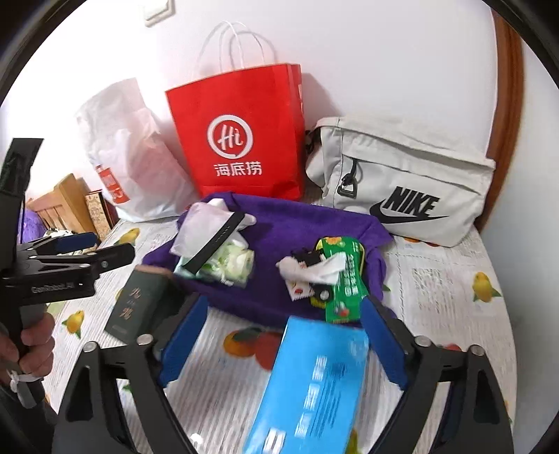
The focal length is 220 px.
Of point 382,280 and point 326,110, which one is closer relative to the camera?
point 382,280

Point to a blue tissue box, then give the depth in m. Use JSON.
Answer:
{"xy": [314, 388], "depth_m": 0.155}

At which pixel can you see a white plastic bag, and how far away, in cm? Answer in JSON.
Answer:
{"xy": [133, 154], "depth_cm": 31.3}

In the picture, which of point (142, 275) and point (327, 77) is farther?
point (327, 77)

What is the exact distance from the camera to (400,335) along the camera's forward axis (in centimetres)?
7.5

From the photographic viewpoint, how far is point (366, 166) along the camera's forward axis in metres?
0.31

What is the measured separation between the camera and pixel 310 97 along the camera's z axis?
0.37 m

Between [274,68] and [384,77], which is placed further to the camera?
[384,77]

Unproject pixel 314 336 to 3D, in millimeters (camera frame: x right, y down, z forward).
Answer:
(30, 96, 192)

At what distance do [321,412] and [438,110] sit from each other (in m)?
0.56

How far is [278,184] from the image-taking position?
1.305ft

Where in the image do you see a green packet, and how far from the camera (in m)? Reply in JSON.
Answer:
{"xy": [344, 279], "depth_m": 0.258}

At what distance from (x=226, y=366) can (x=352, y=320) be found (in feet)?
0.54

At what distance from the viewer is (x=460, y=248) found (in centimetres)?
31.9

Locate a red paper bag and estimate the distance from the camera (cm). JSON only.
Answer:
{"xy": [241, 133], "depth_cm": 33.2}

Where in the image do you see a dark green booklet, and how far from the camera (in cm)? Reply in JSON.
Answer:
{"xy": [140, 304], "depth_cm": 22.3}

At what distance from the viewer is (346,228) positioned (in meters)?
0.35

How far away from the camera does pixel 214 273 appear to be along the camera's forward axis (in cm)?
28.9

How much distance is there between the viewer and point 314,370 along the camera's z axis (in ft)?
0.55

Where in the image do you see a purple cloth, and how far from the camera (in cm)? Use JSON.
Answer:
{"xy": [297, 231], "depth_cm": 37.6}

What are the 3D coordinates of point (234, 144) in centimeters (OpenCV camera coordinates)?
(-8.8, -16.5, 34.9)

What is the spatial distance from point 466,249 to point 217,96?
1.765 feet

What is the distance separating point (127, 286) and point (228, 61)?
46.2cm
